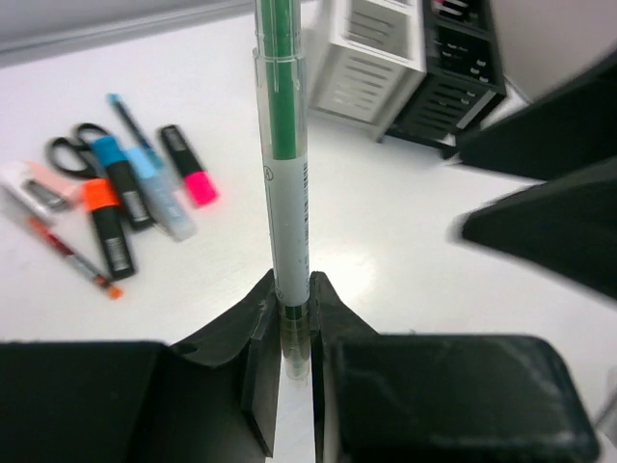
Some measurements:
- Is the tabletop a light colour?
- Yes, it is white.
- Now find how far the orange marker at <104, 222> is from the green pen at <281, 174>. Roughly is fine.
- 341 mm.
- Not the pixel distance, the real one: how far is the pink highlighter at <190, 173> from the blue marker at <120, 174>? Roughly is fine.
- 68 mm.
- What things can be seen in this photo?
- Markers, pens, scissors, a white box, a black box and black gripper fingers.
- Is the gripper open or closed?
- The gripper is closed on something it is holding.
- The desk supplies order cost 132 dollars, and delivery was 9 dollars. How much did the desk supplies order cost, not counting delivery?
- 132 dollars
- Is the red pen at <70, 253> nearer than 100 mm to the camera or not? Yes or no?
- No.
